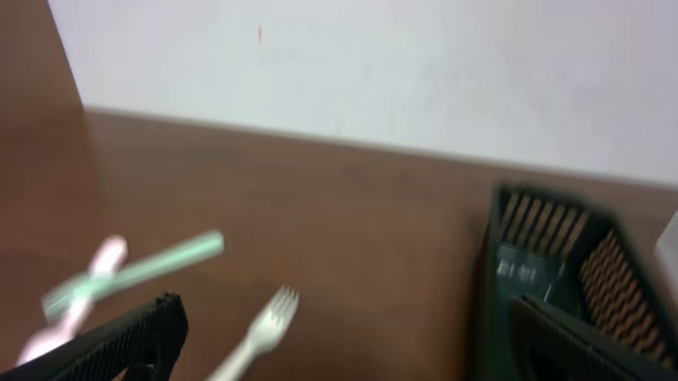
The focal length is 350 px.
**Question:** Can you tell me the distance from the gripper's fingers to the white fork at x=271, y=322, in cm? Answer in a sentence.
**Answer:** The distance separating the white fork at x=271, y=322 from the fingertips is 23.8 centimetres.

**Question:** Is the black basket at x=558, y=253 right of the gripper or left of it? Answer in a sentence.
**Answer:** With respect to the fingers, the black basket at x=558, y=253 is located on the right.

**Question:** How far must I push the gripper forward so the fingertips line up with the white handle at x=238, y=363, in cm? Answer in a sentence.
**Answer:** In the pointing direction, the distance still to close between the jaws and the white handle at x=238, y=363 is 11.6 centimetres.

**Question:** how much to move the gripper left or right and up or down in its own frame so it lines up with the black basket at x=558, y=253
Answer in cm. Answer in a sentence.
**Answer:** Aligning the claw with the black basket at x=558, y=253 in the gripper frame takes 24.5 centimetres to the right and 16.0 centimetres down.

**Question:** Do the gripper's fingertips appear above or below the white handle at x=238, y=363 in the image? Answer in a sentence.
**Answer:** The gripper's fingertips appear above the white handle at x=238, y=363 in the image.

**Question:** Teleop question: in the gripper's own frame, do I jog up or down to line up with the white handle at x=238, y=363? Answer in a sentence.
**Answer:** To aim directly at the white handle at x=238, y=363, the end effector must shift, in its own frame, down.

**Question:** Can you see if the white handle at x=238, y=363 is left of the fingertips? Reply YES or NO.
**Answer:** YES.

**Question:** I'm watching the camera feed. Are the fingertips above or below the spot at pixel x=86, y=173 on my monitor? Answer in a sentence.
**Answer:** In the photo, the fingertips are below the spot at pixel x=86, y=173.

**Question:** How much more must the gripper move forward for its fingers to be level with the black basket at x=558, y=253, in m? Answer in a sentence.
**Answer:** Measured along the approach axis, the fingertips are short of the black basket at x=558, y=253 by 0.245 metres.

